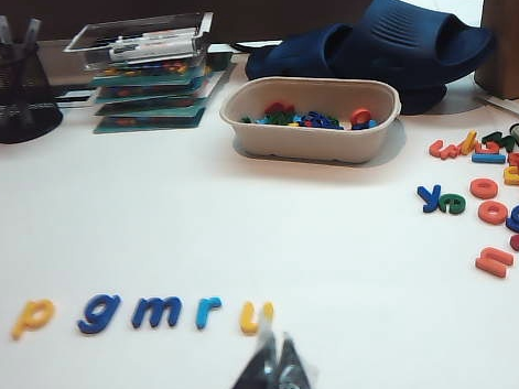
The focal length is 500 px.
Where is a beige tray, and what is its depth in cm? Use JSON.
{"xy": [333, 97], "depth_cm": 57.8}
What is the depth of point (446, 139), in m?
0.54
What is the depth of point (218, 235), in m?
0.45
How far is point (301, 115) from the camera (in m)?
0.59
